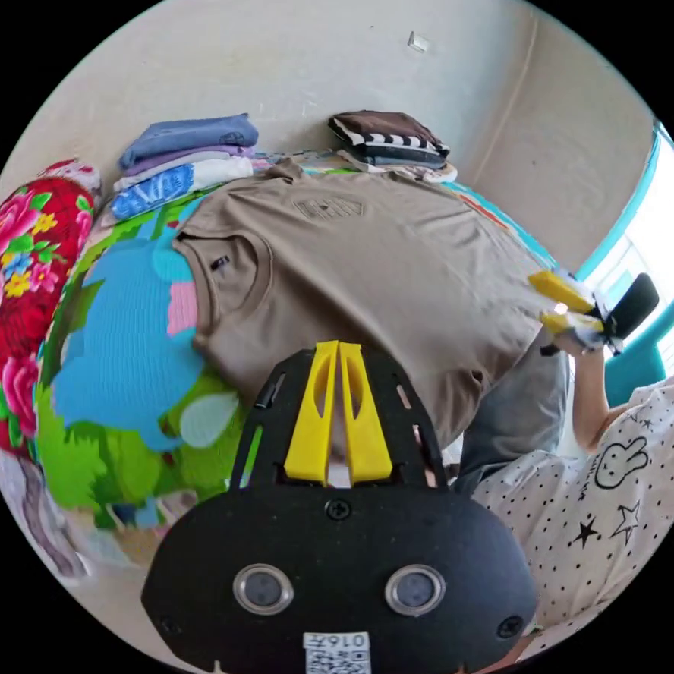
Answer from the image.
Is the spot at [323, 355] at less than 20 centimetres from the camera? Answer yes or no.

yes

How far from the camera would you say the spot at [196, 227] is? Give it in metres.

0.36

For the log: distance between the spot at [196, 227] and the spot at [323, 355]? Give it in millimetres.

447

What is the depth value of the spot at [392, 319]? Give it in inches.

11

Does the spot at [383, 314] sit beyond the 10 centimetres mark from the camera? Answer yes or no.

yes

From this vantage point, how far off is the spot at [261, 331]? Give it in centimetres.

25

